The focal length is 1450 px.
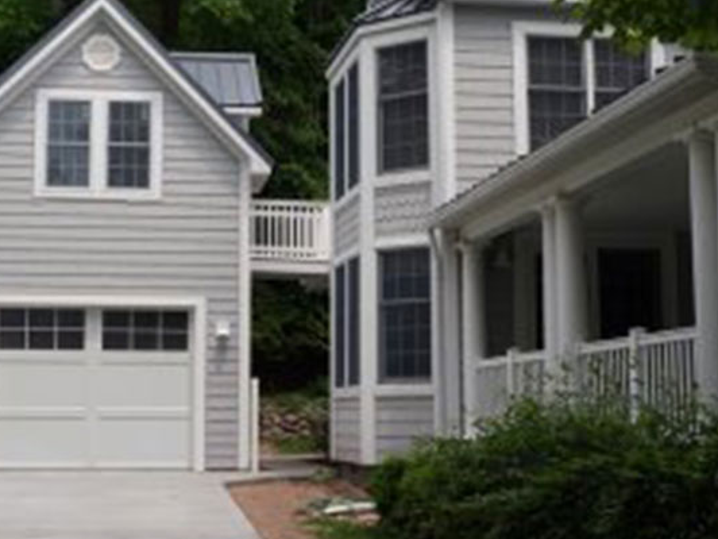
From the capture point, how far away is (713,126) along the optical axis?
9.82 meters

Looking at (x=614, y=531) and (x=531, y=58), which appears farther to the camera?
(x=531, y=58)

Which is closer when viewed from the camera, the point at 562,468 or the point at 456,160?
the point at 562,468

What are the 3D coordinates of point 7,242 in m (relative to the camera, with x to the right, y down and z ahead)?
(-5.04, -0.38, 20.58)

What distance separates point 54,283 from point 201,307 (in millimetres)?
2138

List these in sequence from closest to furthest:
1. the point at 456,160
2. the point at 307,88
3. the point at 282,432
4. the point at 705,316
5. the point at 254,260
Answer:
the point at 705,316, the point at 456,160, the point at 254,260, the point at 282,432, the point at 307,88

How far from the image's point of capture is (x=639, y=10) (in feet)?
27.0

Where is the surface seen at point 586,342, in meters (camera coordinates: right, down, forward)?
(2.11, 0.67, 13.55)

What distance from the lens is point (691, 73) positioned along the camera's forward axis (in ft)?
31.0

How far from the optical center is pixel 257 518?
15283 millimetres

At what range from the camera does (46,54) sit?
815 inches

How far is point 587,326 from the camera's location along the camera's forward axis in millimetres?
15063

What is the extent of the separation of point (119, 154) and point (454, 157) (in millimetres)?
5487

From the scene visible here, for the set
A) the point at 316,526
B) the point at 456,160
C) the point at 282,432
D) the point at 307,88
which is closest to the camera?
the point at 316,526

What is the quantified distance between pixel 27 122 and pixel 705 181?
12.8m

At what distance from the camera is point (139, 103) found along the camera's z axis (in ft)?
69.3

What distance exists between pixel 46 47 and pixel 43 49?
0.15 ft

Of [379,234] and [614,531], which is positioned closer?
[614,531]

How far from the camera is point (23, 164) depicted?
20642 mm

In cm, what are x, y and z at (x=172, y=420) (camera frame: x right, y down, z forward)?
(-270, 218, 2090)

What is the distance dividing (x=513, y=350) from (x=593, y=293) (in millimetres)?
2727

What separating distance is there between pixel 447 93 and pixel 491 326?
298cm

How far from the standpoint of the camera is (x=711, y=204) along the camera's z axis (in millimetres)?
10196
